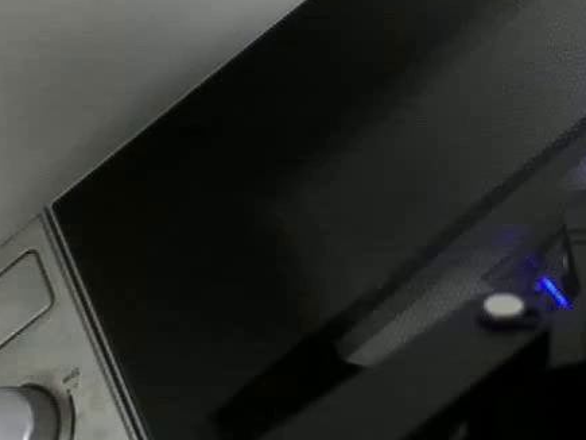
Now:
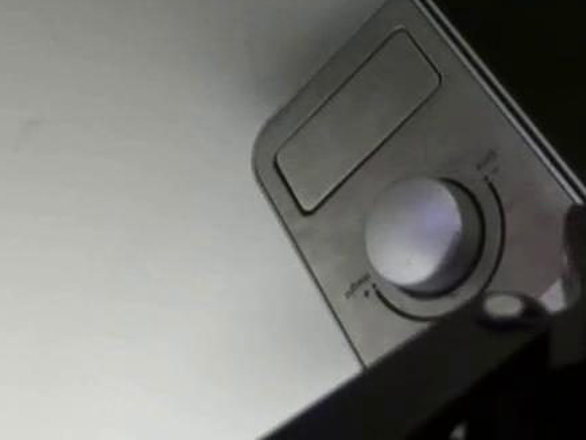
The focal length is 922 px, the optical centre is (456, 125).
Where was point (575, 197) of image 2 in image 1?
[131, 423]
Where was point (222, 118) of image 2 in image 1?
out of view
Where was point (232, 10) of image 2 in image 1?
out of view
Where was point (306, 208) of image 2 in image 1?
out of view
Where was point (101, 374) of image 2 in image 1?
out of view
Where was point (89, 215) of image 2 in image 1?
out of view
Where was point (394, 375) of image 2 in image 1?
on the gripper
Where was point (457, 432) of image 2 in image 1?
on the gripper
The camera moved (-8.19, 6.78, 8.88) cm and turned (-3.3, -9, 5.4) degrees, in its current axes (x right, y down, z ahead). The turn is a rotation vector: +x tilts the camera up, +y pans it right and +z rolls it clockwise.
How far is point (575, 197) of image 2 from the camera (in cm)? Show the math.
Same point in image 1: (131, 423)
Lens distortion: small
Corrected for the turn = (131, 423) rotated by (3.3, 9, -5.4) degrees = (315, 376)
Shift in x = 315 − 575 = -260 px
Pixels from centre = 315 − 456 = -141 px
Depth = (focal length × move right − pixels from centre × move ahead) ÷ shift = (922 × (-8.19) − (-141) × 8.88) ÷ (-260) = (-7551.18 − (-1252.08)) ÷ (-260) = -6299.1 ÷ (-260) = 24.2 cm
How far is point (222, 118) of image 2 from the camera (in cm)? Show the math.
Same point in image 1: out of view, so can't triangulate
Estimated depth ≈ 30.5 cm
